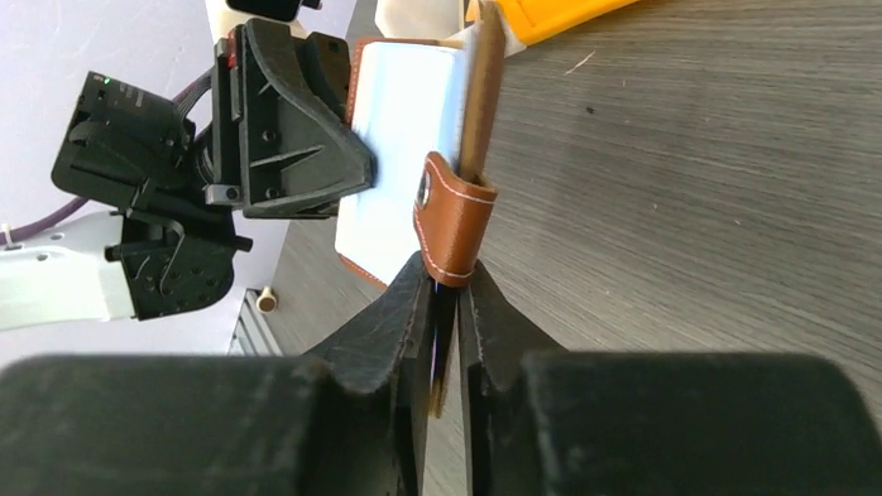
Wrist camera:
sideways offset the brown leather at (455,202) vs gripper
In cm, please. 0.3 cm right
